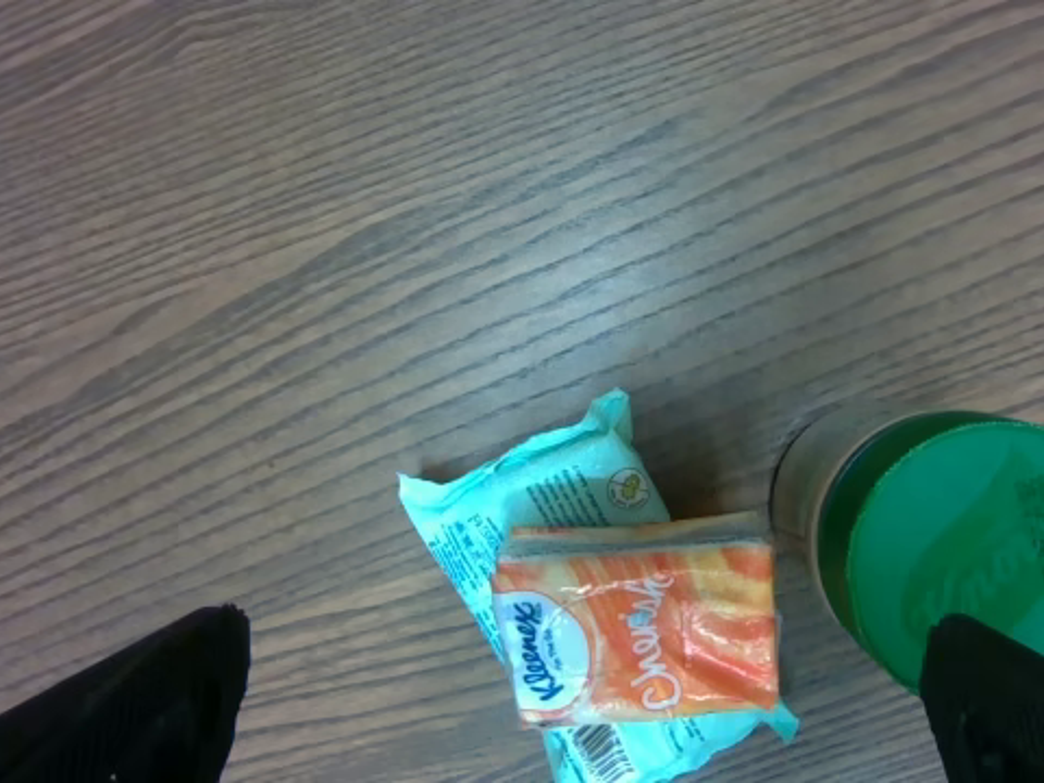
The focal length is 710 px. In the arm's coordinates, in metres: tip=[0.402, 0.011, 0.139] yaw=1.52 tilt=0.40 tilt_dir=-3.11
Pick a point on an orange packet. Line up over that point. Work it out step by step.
Orange packet: pixel (631, 605)
Where the gripper would land: (604, 498)
Gap right in the image ≈ 0.007 m
Gap up in the image ≈ -0.021 m
Image right, in the arm's axes = (cos(yaw), sin(yaw)) = (cos(1.52), sin(1.52)) = (0.051, 0.999)
Image up, in the arm's axes = (-sin(yaw), cos(yaw)) = (-0.999, 0.051)
Move = gap right * image right + gap up * image up = 0.007 * (0.051, 0.999) + (-0.021) * (-0.999, 0.051) = (0.021, 0.006) m
New position = tip + move = (0.402, 0.011) + (0.021, 0.006) = (0.423, 0.017) m
Length of the move = sqrt(0.021^2 + 0.006^2) = 0.022 m
Lined up to begin with (within 0.02 m)? 0.022 >= 0.02, so no
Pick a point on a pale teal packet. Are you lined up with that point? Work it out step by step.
Pale teal packet: pixel (568, 479)
Where the gripper would land: (604, 498)
Gap right in the image ≈ -0.010 m
Gap up in the image ≈ 0.005 m
Image right, in the arm's axes = (cos(yaw), sin(yaw)) = (cos(1.52), sin(1.52)) = (0.051, 0.999)
Image up, in the arm's axes = (-sin(yaw), cos(yaw)) = (-0.999, 0.051)
Move = gap right * image right + gap up * image up = -0.010 * (0.051, 0.999) + 0.005 * (-0.999, 0.051) = (-0.006, -0.010) m
New position = tip + move = (0.402, 0.011) + (-0.006, -0.010) = (0.396, 0.001) m
Length of the move = sqrt((-0.006)^2 + (-0.010)^2) = 0.012 m
Lined up (within 0.02 m)? 0.012 < 0.02, so yes
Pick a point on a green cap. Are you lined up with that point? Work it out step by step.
Green cap: pixel (999, 531)
Where the gripper would land: (604, 498)
Gap right in the image ≈ 0.085 m
Gap up in the image ≈ 0.004 m
Image right, in the arm's axes = (cos(yaw), sin(yaw)) = (cos(1.52), sin(1.52)) = (0.051, 0.999)
Image up, in the arm's axes = (-sin(yaw), cos(yaw)) = (-0.999, 0.051)
Move = gap right * image right + gap up * image up = 0.085 * (0.051, 0.999) + 0.004 * (-0.999, 0.051) = (0.000, 0.085) m
New position = tip + move = (0.402, 0.011) + (0.000, 0.085) = (0.402, 0.096) m
Length of the move = sqrt(0.000^2 + 0.085^2) = 0.085 m
Lined up (within 0.02 m)? 0.085 >= 0.02, so no
